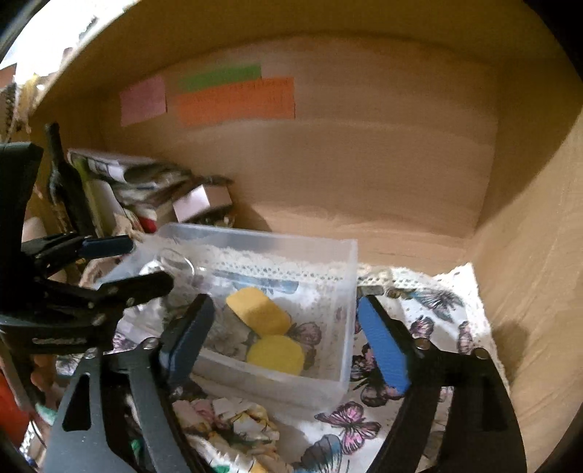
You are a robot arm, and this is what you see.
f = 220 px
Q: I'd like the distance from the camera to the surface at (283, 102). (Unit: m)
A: Looks like 0.277 m.
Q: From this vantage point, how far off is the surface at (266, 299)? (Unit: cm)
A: Looks like 22.3 cm.
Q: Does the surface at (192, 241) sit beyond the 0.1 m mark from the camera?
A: Yes.
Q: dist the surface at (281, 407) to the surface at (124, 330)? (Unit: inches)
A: The distance is about 7.7 in.
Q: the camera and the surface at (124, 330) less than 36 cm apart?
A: Yes.
